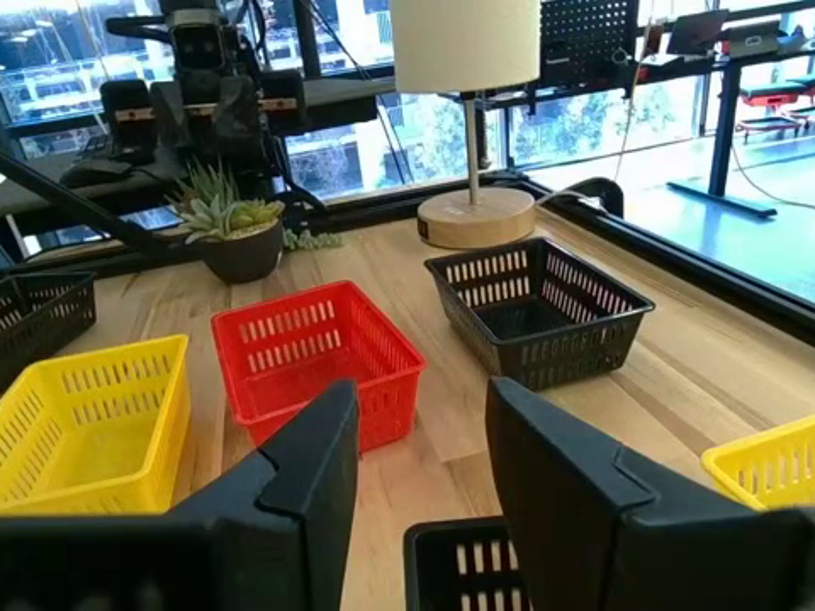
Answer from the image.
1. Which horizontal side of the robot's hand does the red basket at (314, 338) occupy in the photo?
left
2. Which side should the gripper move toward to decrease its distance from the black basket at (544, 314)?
right
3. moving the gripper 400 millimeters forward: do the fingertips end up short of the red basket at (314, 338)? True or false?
false
